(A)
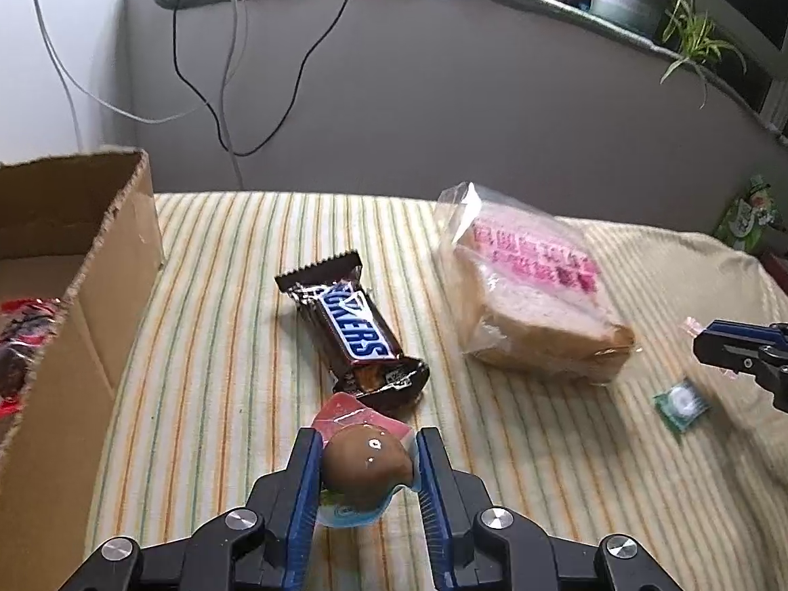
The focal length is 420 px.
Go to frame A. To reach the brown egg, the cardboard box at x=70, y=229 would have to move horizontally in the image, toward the right.
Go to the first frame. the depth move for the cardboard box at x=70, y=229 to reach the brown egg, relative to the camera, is closer
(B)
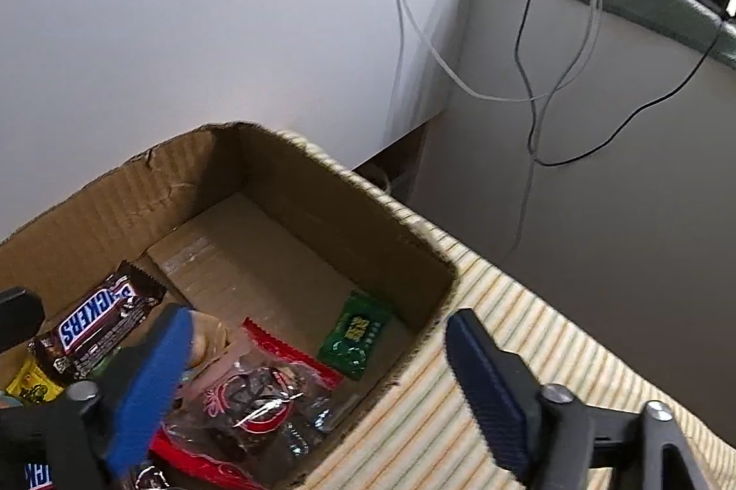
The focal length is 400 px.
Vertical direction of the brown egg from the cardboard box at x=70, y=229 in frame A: down
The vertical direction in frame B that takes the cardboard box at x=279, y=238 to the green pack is down.
